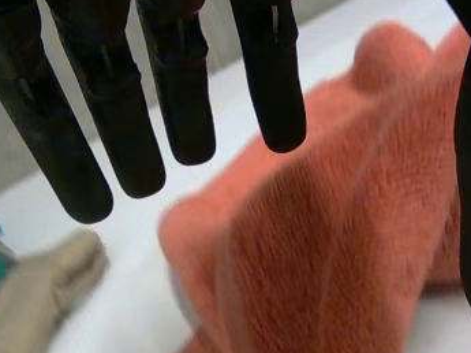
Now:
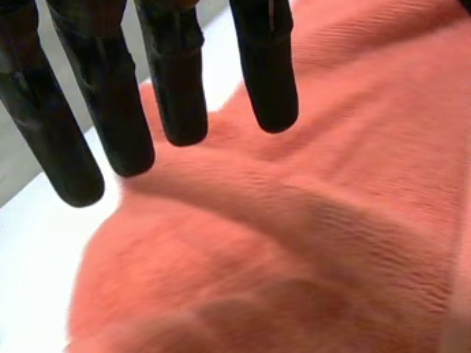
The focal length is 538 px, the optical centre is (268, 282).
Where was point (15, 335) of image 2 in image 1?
[131, 255]
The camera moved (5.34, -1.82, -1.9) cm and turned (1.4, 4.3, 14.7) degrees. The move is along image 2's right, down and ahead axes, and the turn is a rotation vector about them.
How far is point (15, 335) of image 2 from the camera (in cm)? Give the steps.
Match in image 1: (131, 255)
Lens distortion: small
Corrected for the turn = (131, 255) rotated by (-1.4, -4.3, -14.7) degrees = (87, 309)
Disparity in x = 87 − 15 = 72 px
Pixels from centre = 87 − 268 = -181 px
Depth = (focal length × move right − pixels from centre × move ahead) ÷ disparity = (538 × 5.34 − (-181) × (-1.9)) ÷ 72 = (2872.92 − 343.9) ÷ 72 = 2529.02 ÷ 72 = 35.1 cm
